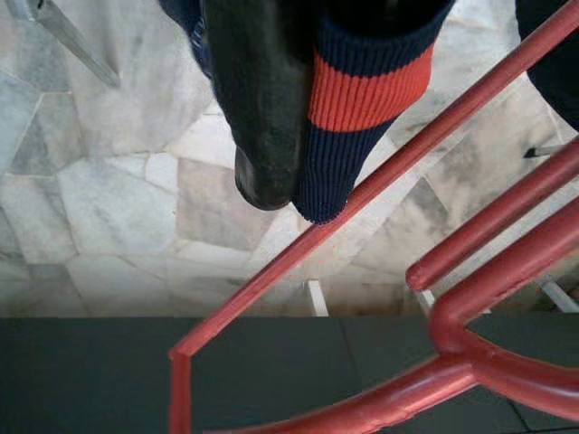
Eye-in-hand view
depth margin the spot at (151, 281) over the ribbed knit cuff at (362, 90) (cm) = 100.1
